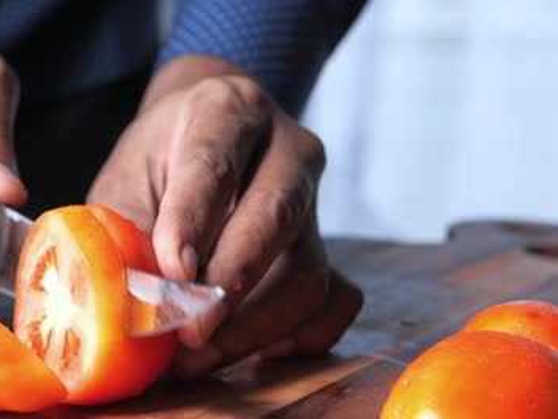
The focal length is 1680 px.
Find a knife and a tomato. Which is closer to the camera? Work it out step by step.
Knife: at (8, 240), depth ~ 63.1 cm
Tomato: at (87, 303), depth ~ 54.3 cm
Depths: 54.3 < 63.1
Closer: tomato
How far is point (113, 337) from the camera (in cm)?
54.1
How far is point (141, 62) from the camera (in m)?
0.828
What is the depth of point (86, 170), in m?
0.836
